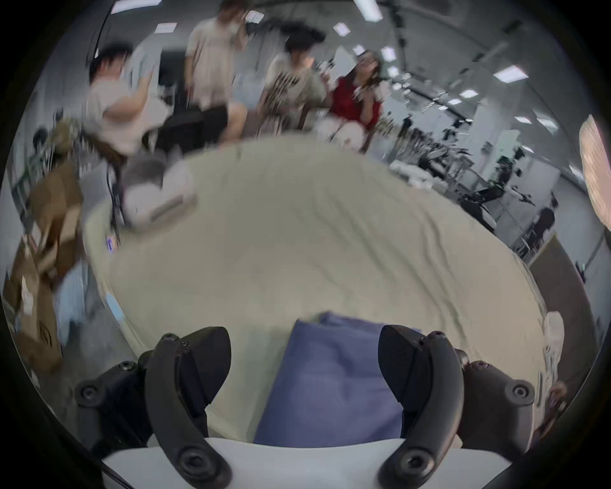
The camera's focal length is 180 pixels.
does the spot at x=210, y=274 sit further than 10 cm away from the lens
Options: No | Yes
Yes
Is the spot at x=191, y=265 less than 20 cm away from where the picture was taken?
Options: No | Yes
No
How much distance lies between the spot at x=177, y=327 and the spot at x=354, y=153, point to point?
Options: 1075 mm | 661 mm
1075 mm
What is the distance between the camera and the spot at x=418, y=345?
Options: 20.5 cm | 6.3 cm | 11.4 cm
6.3 cm
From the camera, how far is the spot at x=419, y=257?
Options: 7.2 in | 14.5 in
14.5 in
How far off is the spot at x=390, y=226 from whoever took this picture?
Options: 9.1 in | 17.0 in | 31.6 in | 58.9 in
17.0 in
